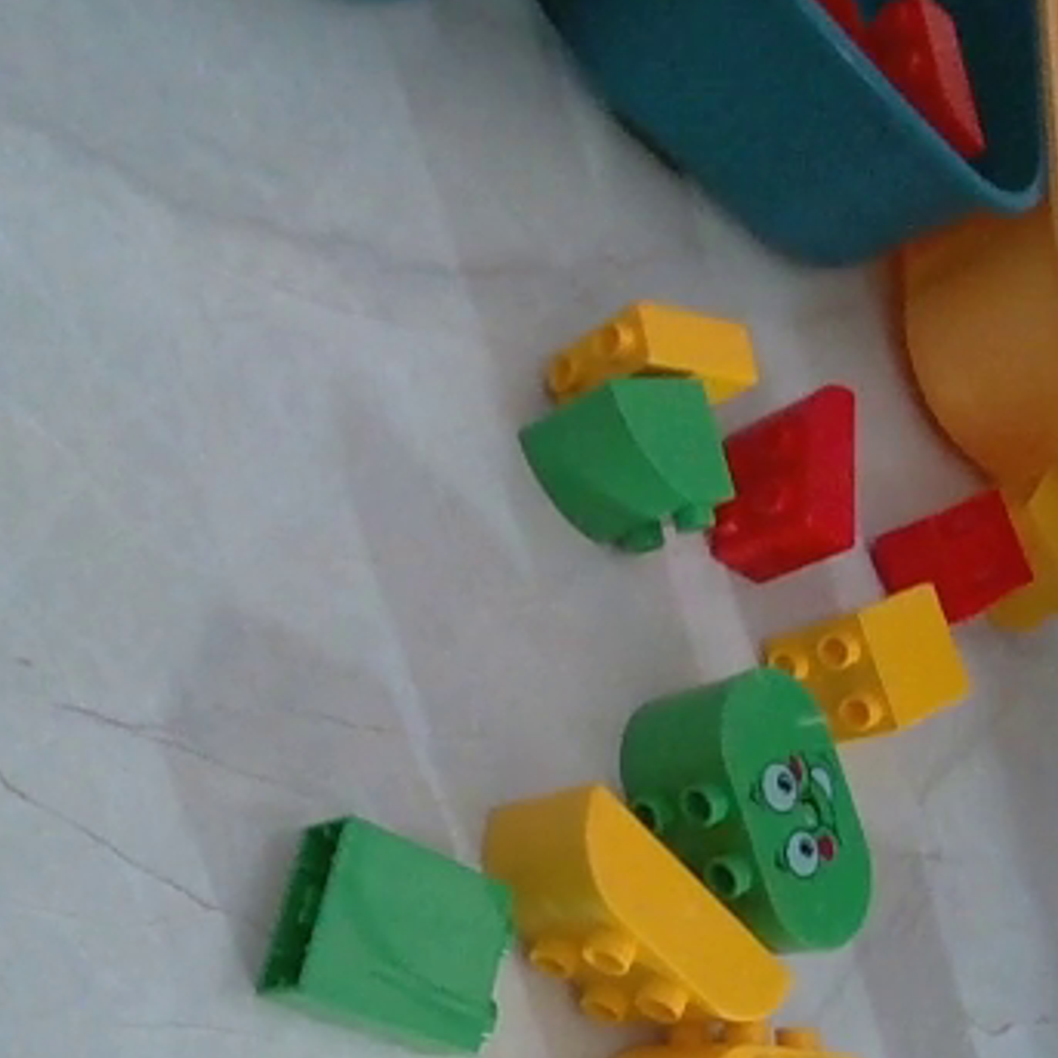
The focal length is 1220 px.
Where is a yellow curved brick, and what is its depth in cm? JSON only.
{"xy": [612, 917], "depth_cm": 22.3}
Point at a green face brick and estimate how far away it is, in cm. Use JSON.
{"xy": [729, 769], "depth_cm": 25.2}
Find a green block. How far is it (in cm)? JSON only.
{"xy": [393, 933], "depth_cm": 20.9}
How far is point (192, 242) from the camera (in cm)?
23.6
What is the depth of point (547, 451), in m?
0.275
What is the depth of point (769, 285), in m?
0.365
